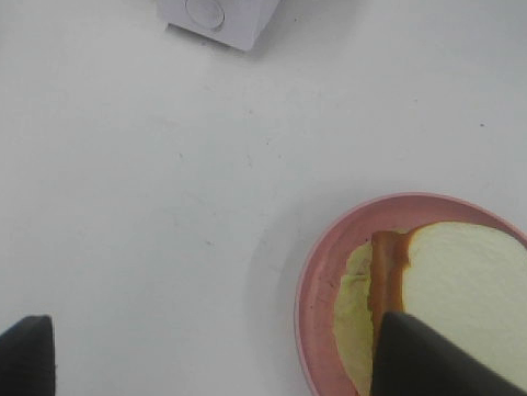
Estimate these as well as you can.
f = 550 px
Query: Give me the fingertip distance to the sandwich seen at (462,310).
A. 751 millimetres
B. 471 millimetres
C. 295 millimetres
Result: C
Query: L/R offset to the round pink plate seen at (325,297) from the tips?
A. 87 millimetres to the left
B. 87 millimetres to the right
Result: B
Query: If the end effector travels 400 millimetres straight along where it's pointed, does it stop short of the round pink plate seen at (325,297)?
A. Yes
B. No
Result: B
